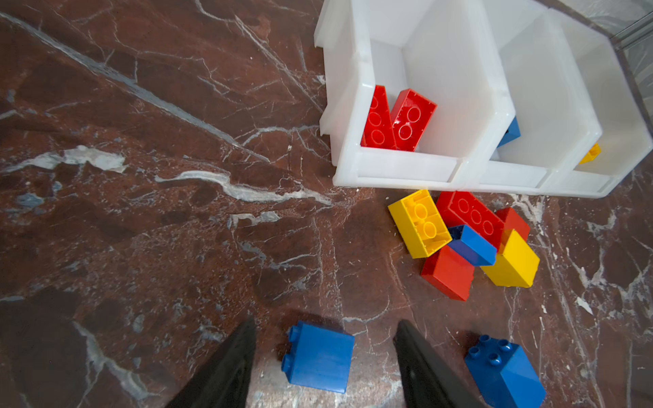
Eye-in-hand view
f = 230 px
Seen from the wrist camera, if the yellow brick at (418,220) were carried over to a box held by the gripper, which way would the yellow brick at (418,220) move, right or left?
Left

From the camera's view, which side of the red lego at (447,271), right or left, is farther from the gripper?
Right

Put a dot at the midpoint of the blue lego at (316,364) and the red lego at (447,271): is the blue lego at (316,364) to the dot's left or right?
Left

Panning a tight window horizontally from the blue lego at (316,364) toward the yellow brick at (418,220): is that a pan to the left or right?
Right

